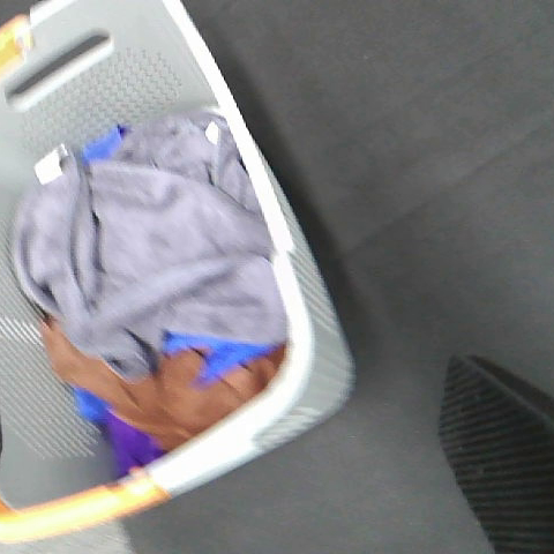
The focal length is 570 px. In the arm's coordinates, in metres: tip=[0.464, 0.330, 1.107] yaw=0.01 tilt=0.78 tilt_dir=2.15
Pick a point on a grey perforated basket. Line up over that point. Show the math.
Grey perforated basket: at (305, 335)
Where the gripper would land: (432, 409)
Gap right in the picture ~ -0.036 m
Gap up in the picture ~ 0.035 m
Picture right, in the arm's axes = (cos(yaw), sin(yaw)) = (cos(0.01), sin(0.01)) = (1.000, 0.010)
Picture up, in the arm's axes = (-sin(yaw), cos(yaw)) = (-0.010, 1.000)
Move = gap right * picture right + gap up * picture up = -0.036 * (1.000, 0.010) + 0.035 * (-0.010, 1.000) = (-0.036, 0.035) m
Target = tip + move = (0.464, 0.330) + (-0.036, 0.035) = (0.428, 0.365) m
Distance to move = sqrt((-0.036)**2 + 0.035**2) = 0.050 m
Lined up before moving (within 0.02 m)? 0.050 >= 0.02, so no
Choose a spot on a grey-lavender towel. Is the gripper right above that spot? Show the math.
Grey-lavender towel: at (151, 245)
Where the gripper would land: (432, 409)
Gap right in the picture ~ -0.224 m
Gap up in the picture ~ 0.142 m
Picture right, in the arm's axes = (cos(yaw), sin(yaw)) = (cos(0.01), sin(0.01)) = (1.000, 0.010)
Picture up, in the arm's axes = (-sin(yaw), cos(yaw)) = (-0.010, 1.000)
Move = gap right * picture right + gap up * picture up = -0.224 * (1.000, 0.010) + 0.142 * (-0.010, 1.000) = (-0.225, 0.140) m
Target = tip + move = (0.464, 0.330) + (-0.225, 0.140) = (0.239, 0.470) m
Distance to move = sqrt((-0.225)**2 + 0.140**2) = 0.265 m
Lined up (within 0.02 m)? 0.265 >= 0.02, so no
